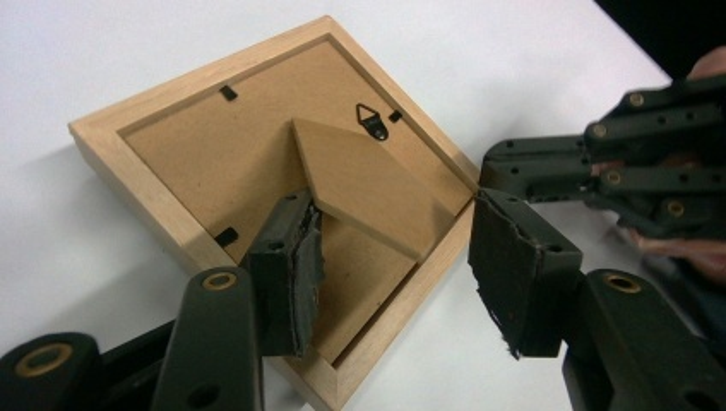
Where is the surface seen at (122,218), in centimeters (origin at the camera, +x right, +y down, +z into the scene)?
(-8.8, 0.5, 13.5)

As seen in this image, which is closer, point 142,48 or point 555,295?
point 555,295

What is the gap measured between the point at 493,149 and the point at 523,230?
0.09m

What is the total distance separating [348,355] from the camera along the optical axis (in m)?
0.12

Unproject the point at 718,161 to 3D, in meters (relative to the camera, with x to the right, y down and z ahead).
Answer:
(0.141, -0.017, 0.145)

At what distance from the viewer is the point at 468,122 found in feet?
0.77

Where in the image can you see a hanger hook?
(370, 120)

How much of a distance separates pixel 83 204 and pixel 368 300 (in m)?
0.11

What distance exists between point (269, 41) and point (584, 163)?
0.14 m

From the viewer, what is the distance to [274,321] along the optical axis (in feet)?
0.23

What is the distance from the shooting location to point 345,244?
0.14 metres

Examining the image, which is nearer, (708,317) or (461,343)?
(461,343)

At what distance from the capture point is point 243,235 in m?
0.12

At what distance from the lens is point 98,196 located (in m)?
0.14

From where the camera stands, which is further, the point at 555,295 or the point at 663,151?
the point at 663,151

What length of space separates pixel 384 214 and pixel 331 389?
55 millimetres

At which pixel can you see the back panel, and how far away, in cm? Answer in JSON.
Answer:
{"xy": [213, 161], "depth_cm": 12.8}

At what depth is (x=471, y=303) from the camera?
180 millimetres

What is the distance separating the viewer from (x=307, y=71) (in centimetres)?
16.1
